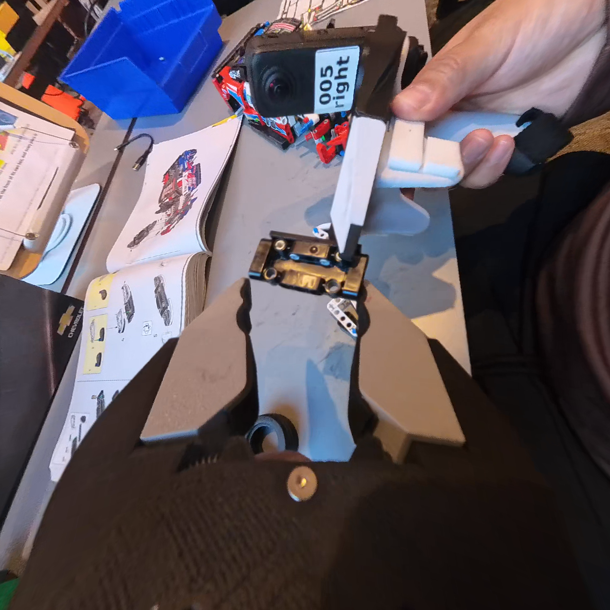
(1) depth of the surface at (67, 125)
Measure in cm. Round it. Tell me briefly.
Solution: 46 cm from the camera.
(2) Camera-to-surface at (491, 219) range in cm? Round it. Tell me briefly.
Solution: Approximately 30 cm.
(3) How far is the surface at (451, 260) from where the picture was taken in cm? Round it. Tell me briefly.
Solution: Depth: 21 cm.
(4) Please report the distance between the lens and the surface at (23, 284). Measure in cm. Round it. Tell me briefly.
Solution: 33 cm, roughly.
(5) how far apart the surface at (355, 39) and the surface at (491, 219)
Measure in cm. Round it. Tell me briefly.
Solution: Roughly 24 cm in a straight line.
